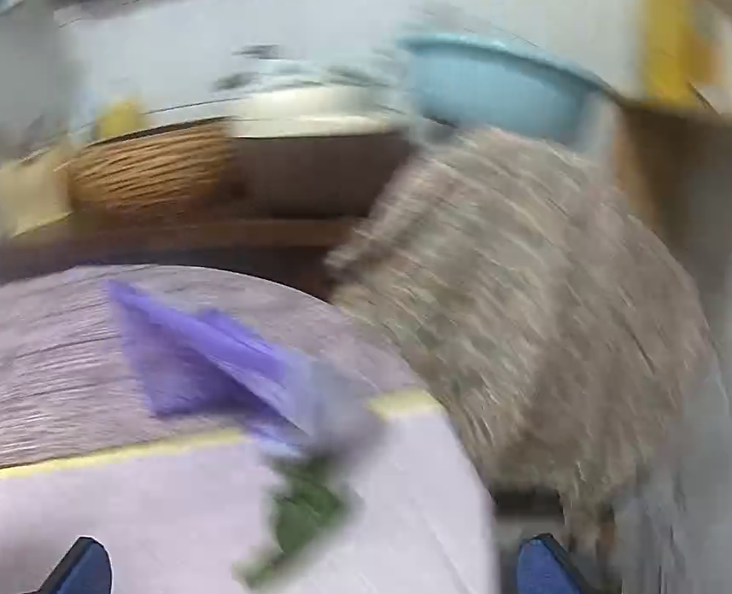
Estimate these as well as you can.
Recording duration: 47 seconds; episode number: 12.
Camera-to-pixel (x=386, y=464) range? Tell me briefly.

Pixel (x=386, y=464) sits about 269 millimetres away.

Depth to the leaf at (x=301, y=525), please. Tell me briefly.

The camera is 219 millimetres from the leaf at (x=301, y=525).

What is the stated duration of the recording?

The stated duration of the recording is 47 seconds.

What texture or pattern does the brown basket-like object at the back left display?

A woven pattern

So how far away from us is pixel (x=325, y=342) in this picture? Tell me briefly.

That's 391 millimetres.

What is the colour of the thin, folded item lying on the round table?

The folded item is purple.

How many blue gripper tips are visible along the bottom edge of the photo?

Two blue gripper tips are visible.

